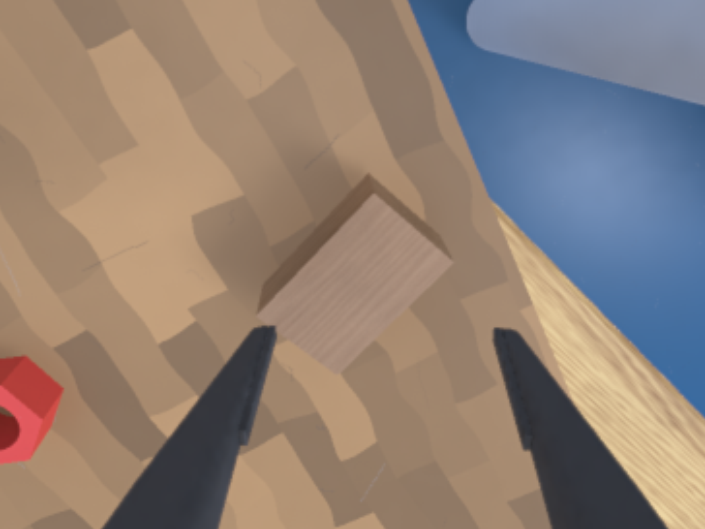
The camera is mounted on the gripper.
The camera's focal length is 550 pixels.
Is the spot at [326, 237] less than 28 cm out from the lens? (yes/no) Yes.
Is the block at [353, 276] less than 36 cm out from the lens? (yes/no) Yes.
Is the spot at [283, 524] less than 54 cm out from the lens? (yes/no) Yes.
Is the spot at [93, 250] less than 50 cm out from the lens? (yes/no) Yes.
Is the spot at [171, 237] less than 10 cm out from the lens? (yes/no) No.
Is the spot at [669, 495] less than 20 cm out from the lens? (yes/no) No.
